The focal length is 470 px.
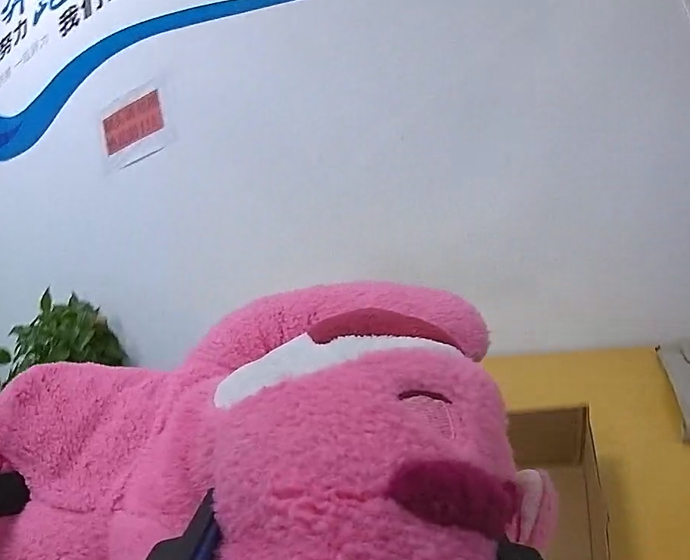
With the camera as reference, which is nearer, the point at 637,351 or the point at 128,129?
the point at 637,351

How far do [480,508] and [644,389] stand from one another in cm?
78.2

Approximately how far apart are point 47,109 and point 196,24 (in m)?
0.650

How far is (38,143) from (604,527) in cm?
178.0

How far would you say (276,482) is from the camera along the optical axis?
0.295 feet

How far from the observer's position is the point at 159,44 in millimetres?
1110

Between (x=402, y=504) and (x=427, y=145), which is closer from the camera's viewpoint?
(x=402, y=504)

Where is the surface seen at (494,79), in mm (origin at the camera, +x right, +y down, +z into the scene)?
(303, -430, 880)

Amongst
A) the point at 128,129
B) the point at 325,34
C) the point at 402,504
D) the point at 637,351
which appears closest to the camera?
the point at 402,504

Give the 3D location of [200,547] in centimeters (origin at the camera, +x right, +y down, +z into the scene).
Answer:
(-3.1, 5.5, 8.4)

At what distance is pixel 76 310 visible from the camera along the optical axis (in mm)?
1298

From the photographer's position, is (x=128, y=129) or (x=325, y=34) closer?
(x=325, y=34)

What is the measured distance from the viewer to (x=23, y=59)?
51.01 inches

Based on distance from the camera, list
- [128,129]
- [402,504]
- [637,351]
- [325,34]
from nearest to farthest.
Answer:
[402,504] → [637,351] → [325,34] → [128,129]

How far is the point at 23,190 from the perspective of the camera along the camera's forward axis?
54.90 inches

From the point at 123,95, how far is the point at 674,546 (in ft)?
4.995

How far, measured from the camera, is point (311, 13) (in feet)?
3.186

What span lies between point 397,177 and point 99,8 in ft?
3.662

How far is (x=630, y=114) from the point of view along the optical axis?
79.6 centimetres

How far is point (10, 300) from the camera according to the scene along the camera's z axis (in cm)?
155.4

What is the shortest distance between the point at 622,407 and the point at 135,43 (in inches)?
57.46

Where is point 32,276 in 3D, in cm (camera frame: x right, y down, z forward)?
(-115.4, -6.9, 146.7)

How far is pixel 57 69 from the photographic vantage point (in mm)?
1242
